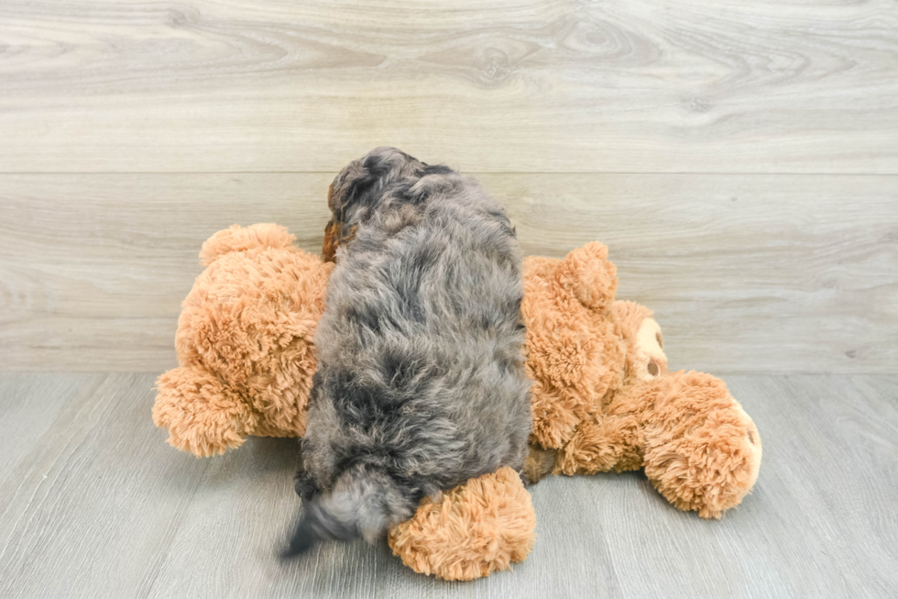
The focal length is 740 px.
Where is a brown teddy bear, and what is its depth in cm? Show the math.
Pixel: (565, 371)
Opposite edges: (176, 339), (758, 445)
Span in pixels = √((758 − 176)² + (445 − 339)²) = 592 px
Physical span ≈ 38.0 cm
Depth = focal length × physical span / span in pixels = 740 × 38.0 / 592 = 47.5 cm
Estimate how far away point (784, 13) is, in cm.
54.1
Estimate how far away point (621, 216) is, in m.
0.583
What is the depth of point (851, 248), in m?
0.599
